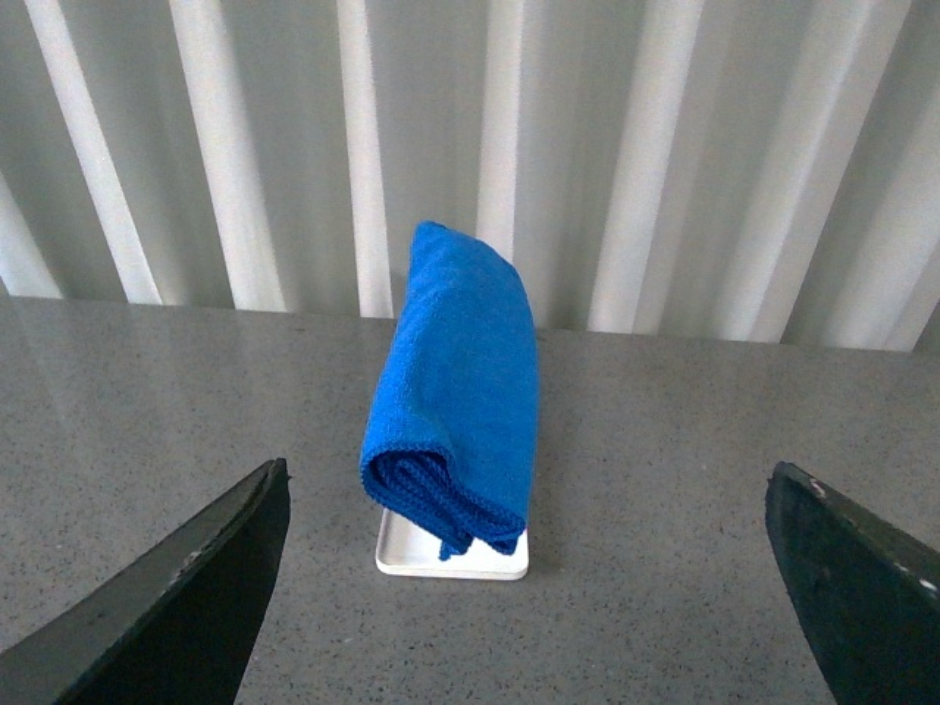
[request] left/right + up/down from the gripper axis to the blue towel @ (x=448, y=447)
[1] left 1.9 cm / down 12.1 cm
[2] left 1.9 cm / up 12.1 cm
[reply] [1] left 1.9 cm / down 12.1 cm
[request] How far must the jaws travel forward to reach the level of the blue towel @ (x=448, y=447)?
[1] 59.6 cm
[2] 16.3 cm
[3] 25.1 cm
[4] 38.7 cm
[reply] [2] 16.3 cm
